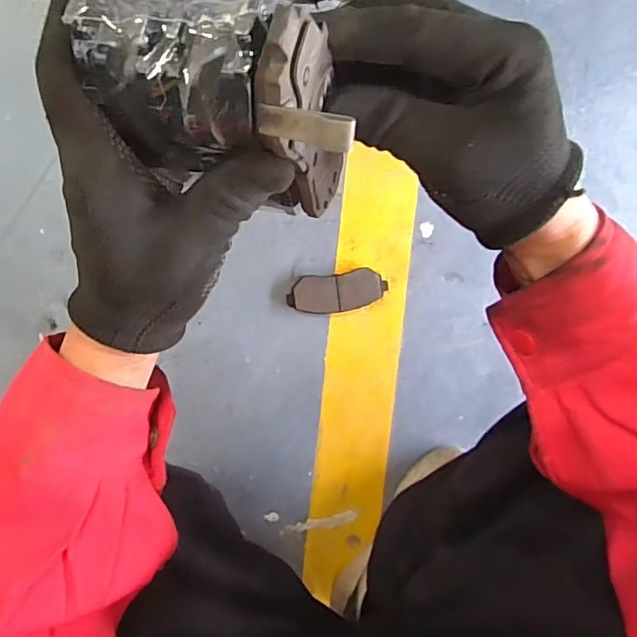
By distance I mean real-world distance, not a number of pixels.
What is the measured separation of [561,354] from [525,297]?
3.4cm

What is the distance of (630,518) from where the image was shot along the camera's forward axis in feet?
1.078

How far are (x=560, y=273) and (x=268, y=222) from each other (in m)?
0.451

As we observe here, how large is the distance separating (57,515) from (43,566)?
0.075 ft

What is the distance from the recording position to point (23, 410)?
0.241 metres

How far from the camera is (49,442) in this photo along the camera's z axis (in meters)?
0.241

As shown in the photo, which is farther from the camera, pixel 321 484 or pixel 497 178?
pixel 321 484

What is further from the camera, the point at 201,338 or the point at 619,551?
the point at 201,338

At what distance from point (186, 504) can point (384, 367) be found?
14.53 inches

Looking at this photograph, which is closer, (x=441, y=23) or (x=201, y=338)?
(x=441, y=23)

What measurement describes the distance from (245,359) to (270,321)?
60 mm

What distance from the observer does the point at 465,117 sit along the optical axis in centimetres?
20.4

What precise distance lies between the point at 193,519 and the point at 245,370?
28.1 cm

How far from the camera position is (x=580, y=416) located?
0.282 m

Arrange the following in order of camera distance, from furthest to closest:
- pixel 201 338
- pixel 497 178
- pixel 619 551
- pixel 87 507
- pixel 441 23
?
pixel 201 338
pixel 619 551
pixel 87 507
pixel 497 178
pixel 441 23

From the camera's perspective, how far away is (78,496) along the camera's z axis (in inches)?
10.03

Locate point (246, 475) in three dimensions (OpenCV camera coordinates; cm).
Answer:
(-9.8, 20.5, 69.1)

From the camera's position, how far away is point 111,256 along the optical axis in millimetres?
201

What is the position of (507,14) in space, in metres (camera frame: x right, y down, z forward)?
(0.260, -0.424, 0.696)

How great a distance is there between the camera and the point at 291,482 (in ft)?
2.316

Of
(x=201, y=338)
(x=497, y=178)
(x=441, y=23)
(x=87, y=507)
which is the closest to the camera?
(x=441, y=23)

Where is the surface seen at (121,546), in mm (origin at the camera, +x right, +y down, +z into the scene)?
(-103, 117, 269)

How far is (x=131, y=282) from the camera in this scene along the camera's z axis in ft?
0.678
